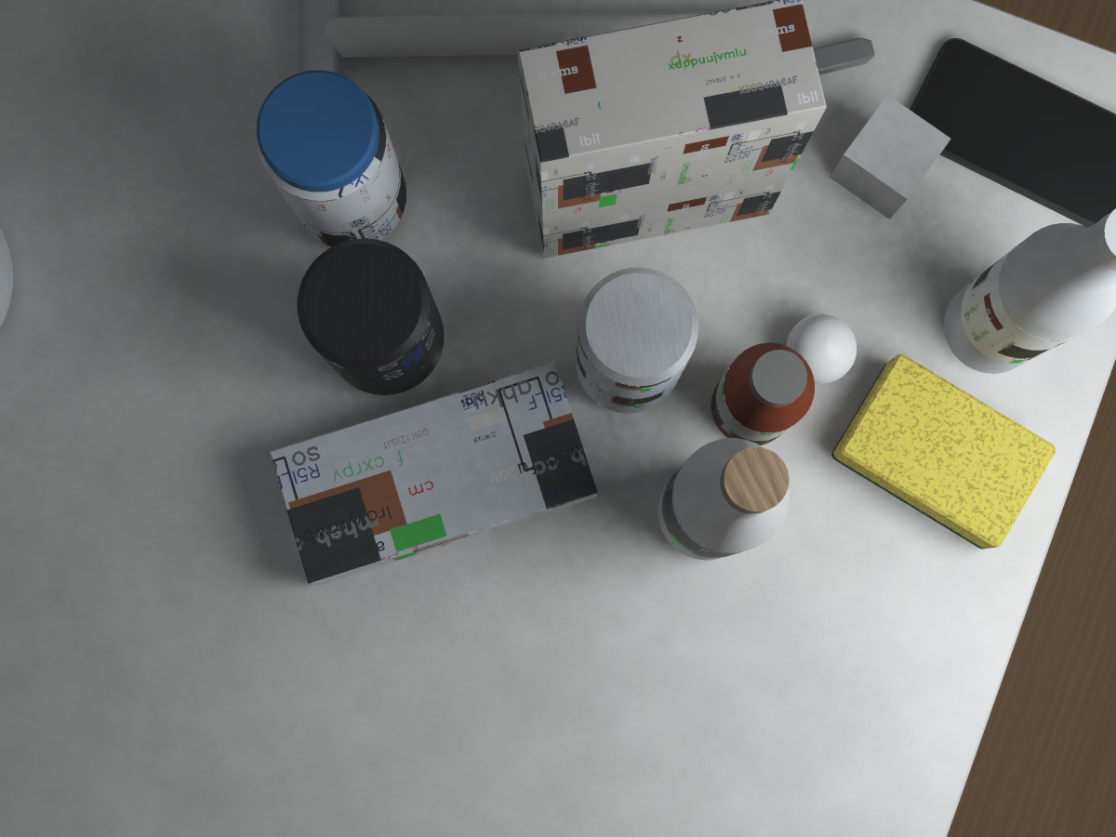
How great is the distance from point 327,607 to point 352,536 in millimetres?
59

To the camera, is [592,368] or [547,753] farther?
[547,753]

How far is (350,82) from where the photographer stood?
31.16 inches

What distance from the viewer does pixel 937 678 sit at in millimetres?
885

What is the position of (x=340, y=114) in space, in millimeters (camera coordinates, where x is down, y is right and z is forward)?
(-165, -118, 789)

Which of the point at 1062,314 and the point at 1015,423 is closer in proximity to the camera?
the point at 1062,314

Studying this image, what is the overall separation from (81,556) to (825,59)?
1.844 ft

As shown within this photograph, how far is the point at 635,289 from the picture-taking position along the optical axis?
0.792 meters

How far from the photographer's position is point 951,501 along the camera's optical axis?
0.867m

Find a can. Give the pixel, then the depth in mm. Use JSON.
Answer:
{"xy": [634, 338], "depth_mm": 789}

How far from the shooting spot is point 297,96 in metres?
0.790

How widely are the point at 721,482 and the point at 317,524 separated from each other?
0.286 m

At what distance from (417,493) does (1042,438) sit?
37.7 cm

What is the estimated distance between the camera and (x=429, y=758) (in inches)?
34.62

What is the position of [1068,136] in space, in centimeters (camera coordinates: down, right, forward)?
(-17.9, 32.4, 92.1)

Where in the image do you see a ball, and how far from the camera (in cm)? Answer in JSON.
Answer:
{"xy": [824, 346], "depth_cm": 86.9}

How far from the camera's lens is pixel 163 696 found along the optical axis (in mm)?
884

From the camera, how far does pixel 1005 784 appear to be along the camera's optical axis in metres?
1.744

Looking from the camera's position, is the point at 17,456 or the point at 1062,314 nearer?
the point at 1062,314
